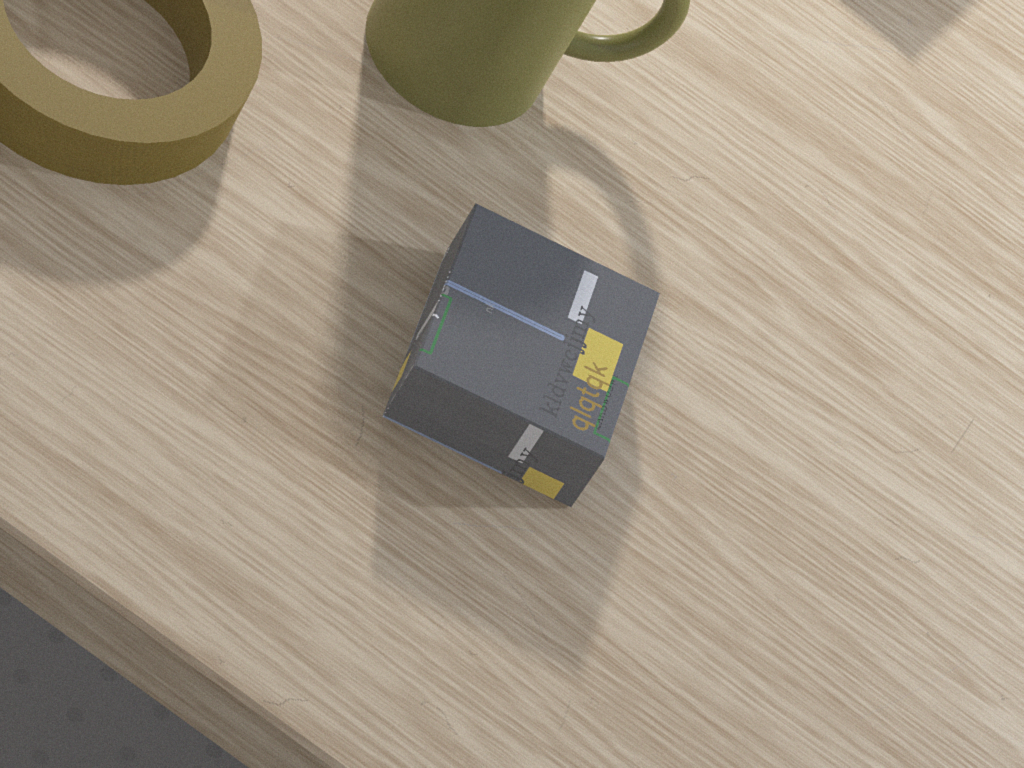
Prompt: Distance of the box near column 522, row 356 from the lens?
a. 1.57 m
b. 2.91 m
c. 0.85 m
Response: a.

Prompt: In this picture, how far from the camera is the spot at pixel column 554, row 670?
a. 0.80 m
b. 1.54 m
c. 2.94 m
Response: b.

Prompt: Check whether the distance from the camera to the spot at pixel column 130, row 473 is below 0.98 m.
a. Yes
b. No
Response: b.

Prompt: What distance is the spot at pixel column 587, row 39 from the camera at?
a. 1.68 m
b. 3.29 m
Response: a.

